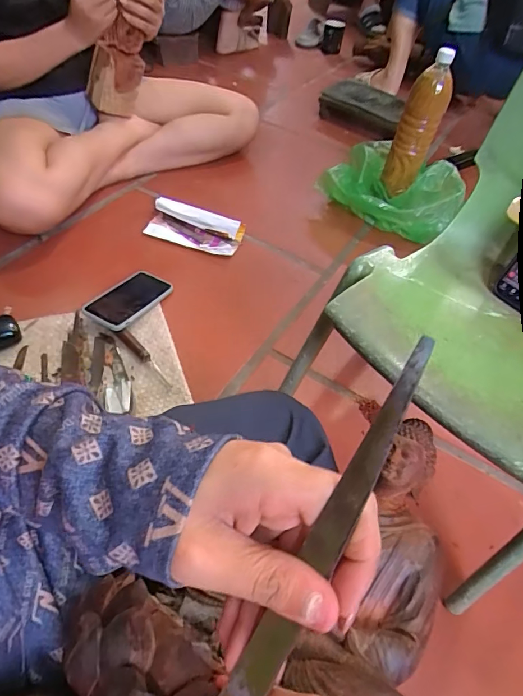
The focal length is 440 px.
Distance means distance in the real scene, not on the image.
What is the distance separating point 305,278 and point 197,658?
2.355ft

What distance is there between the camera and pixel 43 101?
904 millimetres

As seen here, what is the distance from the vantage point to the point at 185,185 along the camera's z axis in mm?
1070

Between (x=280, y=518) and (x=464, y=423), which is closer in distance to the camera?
(x=280, y=518)

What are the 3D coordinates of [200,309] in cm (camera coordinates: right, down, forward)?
(-11.6, -7.4, 83.8)

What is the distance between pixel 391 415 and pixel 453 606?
1.537 ft

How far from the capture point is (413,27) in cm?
125.8

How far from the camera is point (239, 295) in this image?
2.777 ft

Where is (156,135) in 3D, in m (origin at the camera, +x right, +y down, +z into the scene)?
(-0.236, -0.479, 0.996)

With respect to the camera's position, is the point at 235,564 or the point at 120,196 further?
the point at 120,196

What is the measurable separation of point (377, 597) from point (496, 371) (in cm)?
23.3

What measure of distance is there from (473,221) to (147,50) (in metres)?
1.30

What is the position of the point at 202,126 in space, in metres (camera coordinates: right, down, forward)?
(-0.137, -0.512, 1.018)

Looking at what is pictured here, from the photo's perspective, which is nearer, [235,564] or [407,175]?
[235,564]

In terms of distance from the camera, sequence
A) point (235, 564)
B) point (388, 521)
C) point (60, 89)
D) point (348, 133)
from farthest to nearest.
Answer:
point (348, 133)
point (60, 89)
point (388, 521)
point (235, 564)

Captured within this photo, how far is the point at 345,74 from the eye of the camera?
151.9 cm

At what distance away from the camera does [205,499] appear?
0.551 ft

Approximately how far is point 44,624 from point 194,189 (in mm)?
975

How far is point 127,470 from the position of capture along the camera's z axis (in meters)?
0.18

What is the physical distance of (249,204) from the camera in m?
1.10

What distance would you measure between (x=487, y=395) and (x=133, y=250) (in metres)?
0.69

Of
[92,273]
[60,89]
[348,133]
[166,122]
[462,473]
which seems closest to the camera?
[462,473]

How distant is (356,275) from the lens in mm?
489
